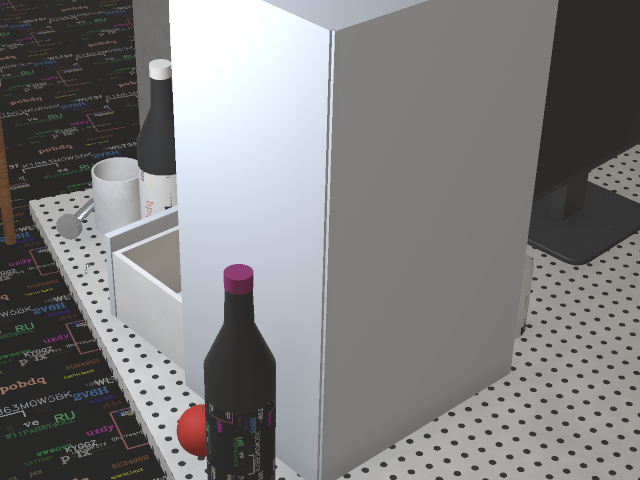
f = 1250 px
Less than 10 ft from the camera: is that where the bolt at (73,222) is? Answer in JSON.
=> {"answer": true}
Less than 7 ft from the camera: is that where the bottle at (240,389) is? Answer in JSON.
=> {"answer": true}
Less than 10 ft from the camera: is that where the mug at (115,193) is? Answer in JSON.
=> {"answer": true}
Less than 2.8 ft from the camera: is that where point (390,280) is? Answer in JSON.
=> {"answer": false}
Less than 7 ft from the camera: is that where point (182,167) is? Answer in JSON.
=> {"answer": true}
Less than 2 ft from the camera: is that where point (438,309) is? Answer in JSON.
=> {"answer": false}
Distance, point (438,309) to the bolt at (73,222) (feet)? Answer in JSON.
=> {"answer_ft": 2.1}
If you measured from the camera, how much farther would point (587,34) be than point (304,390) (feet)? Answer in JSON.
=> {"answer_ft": 1.2}
